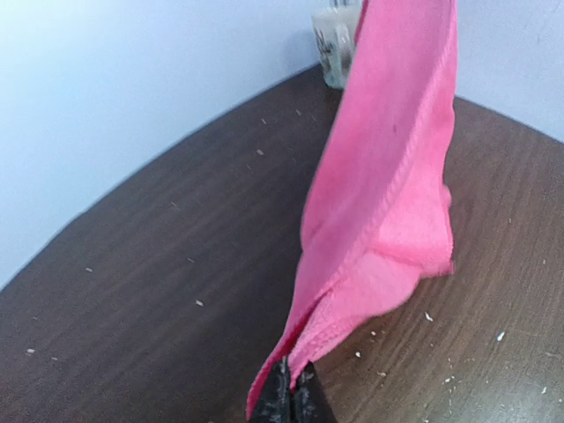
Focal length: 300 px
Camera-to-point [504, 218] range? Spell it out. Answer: twenty-six centimetres
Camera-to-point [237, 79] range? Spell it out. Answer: forty-nine centimetres
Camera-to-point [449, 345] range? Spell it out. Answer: twenty centimetres
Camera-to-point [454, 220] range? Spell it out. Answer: twenty-eight centimetres
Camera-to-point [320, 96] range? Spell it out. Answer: forty-nine centimetres
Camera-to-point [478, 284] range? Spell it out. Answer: twenty-three centimetres
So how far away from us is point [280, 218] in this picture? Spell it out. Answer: thirty-two centimetres
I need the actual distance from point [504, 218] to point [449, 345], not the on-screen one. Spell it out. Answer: sixteen centimetres
